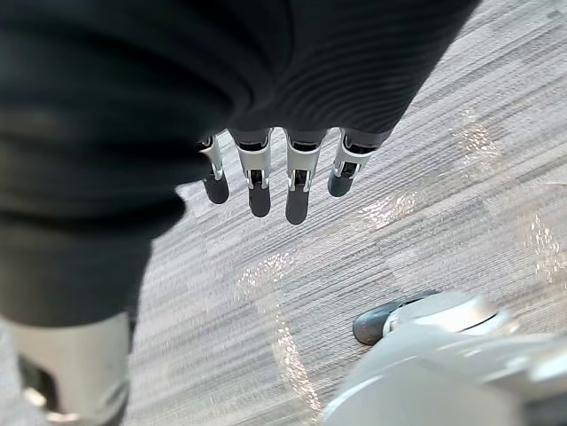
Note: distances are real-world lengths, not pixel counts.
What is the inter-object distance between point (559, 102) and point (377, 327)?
20.89 inches

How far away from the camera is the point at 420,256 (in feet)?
1.698

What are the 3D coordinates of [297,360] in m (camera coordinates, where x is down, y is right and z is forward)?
(0.291, 0.044, 0.570)

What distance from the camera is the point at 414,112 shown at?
1.844ft

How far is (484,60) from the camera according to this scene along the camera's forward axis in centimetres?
53.3

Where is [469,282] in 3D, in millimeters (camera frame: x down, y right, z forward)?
(107, 352, 488)

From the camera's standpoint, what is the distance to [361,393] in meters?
0.186

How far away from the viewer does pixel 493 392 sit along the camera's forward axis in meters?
0.137

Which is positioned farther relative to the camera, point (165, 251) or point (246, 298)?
point (165, 251)

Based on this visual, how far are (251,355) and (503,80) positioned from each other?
2.516ft

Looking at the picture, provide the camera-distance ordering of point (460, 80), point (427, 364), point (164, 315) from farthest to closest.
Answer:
point (164, 315), point (460, 80), point (427, 364)

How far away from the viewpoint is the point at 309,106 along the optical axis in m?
0.067

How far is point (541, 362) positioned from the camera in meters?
0.134

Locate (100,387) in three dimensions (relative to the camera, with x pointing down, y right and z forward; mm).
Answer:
(43, -46, 71)

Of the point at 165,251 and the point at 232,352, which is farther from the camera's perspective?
the point at 165,251

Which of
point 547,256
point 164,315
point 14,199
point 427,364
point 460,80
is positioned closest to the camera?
point 14,199

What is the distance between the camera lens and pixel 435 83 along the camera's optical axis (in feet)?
1.823

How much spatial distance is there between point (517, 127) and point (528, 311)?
1.092 ft

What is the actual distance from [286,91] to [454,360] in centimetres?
19.4

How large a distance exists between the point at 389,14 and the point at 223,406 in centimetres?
74.0

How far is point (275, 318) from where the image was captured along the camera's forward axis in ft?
1.961

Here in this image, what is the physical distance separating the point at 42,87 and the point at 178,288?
725 mm
